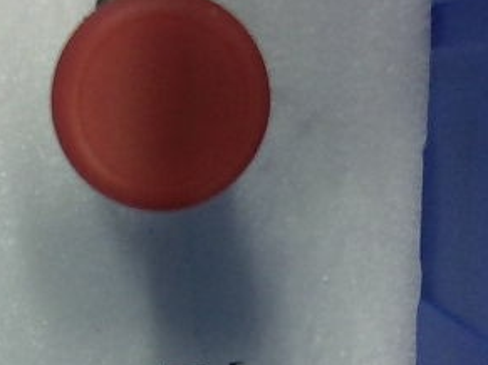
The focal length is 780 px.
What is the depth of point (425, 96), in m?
0.213
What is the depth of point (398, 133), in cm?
21.5
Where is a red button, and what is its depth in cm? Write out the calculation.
Location: (160, 79)
Edge pixels: (52, 99), (269, 99)
Apparent span = 269 - 52 = 217 px
Actual span ≈ 3.8 cm
Depth = focal length * actual span / apparent span = 780 * 3.8 / 217 = 13.7 cm
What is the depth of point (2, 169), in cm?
21.1
